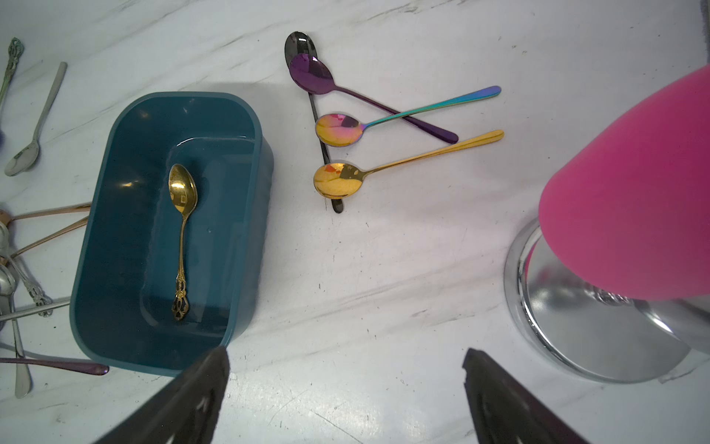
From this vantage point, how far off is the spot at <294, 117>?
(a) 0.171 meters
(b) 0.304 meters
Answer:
b
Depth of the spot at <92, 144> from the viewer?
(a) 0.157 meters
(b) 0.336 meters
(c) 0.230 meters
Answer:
b
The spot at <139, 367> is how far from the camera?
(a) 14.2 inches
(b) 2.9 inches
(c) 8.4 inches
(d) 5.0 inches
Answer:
c
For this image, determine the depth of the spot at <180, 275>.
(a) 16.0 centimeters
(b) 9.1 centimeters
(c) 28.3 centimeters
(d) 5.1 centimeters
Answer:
c
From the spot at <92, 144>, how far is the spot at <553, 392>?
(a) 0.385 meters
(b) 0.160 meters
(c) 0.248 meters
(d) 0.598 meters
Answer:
d
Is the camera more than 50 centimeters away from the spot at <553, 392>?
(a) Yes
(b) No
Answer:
b
